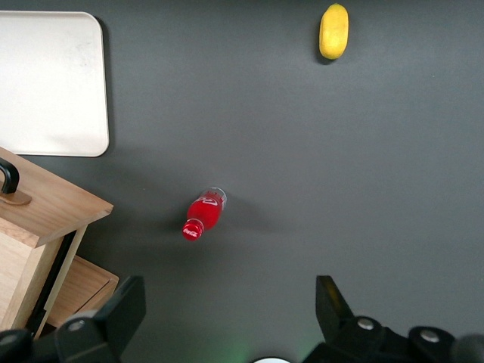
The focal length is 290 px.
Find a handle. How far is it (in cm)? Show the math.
Position in the image: (12, 177)
Edge pixels: (9, 163), (11, 193)
Span in pixels = sqrt((11 - 9)**2 + (193 - 163)**2) = 30 px
Physical span ~ 3.5 cm
Depth = focal length * physical span / span in pixels = 290 * 3.5 / 30 = 33.8 cm
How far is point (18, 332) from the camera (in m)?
0.097
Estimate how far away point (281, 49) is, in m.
0.540
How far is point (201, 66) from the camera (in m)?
0.552
